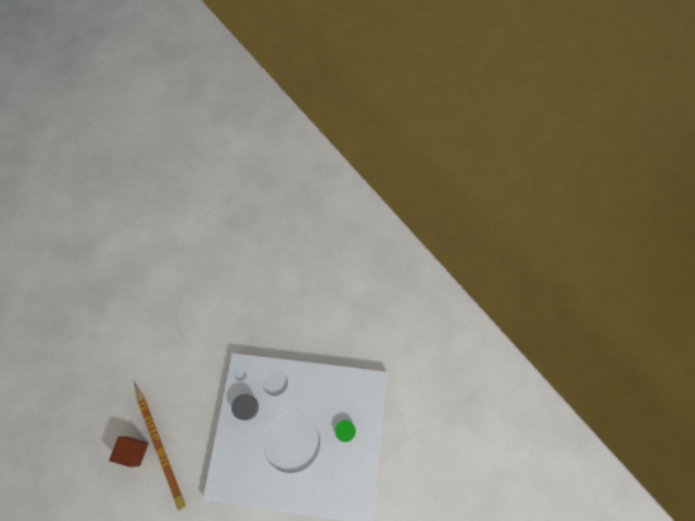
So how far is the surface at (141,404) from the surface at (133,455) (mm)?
45 mm.
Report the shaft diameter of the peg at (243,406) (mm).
22 mm.
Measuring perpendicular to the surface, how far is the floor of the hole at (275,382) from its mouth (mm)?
5 mm.
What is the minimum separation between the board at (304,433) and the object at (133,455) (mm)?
60 mm.
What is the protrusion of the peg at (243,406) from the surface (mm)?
12 mm.
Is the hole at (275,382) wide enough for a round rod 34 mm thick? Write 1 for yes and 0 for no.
0
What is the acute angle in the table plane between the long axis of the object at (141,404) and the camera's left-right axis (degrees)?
62°.
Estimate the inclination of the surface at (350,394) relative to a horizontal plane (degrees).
0°.
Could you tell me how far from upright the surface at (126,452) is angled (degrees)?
90°.
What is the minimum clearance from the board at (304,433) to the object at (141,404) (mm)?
16 mm.
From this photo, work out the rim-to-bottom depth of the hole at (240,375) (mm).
4 mm.
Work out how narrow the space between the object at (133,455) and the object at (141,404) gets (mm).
4 mm.
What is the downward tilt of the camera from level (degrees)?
70°.
